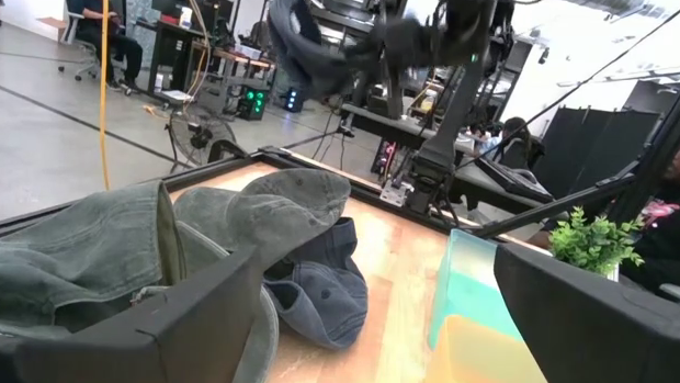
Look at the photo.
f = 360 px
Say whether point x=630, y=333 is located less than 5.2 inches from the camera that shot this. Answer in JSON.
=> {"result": true}
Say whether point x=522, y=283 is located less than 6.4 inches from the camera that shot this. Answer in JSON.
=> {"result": true}
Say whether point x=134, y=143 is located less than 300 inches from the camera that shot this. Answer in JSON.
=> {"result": true}
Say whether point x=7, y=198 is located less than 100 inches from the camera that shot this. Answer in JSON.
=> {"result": true}
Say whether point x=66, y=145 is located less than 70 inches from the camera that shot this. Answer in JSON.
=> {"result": false}
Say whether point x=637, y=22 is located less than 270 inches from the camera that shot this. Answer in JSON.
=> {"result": true}
